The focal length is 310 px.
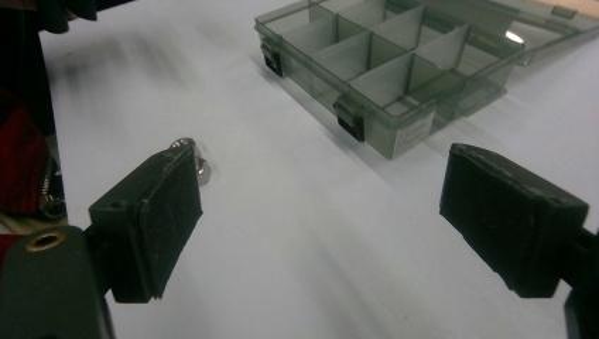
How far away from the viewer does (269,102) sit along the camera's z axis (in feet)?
0.922

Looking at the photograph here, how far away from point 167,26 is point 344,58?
0.282 m

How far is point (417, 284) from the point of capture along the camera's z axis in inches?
6.39

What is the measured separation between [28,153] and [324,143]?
0.897ft

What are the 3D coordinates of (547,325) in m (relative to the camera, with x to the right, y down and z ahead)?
(0.116, 0.073, 0.143)

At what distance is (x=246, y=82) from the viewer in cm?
30.5

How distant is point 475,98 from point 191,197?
19.7cm

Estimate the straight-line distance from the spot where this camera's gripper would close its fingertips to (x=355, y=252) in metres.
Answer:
0.081

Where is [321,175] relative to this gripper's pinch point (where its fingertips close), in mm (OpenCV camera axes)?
(7, -2, 106)

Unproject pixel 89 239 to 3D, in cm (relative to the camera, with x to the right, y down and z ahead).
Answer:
(-4.5, 1.5, 6.5)

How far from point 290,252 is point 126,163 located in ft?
0.528

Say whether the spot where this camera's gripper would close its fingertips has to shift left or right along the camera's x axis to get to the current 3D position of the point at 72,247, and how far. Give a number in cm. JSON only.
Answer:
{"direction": "left", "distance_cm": 5.4}

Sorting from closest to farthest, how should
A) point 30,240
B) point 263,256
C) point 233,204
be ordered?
point 30,240 < point 263,256 < point 233,204

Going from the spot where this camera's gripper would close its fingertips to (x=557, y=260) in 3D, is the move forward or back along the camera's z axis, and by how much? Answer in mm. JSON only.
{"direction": "back", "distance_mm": 43}

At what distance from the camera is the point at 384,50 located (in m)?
0.256

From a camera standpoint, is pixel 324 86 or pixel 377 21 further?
pixel 377 21

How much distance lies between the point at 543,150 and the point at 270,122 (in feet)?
0.661

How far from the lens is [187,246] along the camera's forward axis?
194 mm

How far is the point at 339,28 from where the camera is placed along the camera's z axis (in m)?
0.296

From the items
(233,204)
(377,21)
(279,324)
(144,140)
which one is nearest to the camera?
(279,324)

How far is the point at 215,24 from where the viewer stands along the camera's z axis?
401mm

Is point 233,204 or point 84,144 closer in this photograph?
point 233,204

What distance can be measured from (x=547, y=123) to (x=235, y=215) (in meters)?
0.236

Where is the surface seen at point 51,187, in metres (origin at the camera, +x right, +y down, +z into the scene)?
(-0.225, 0.016, 0.277)

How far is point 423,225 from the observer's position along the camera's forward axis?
18.4 centimetres

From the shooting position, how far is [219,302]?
0.554 feet

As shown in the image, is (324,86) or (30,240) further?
(324,86)
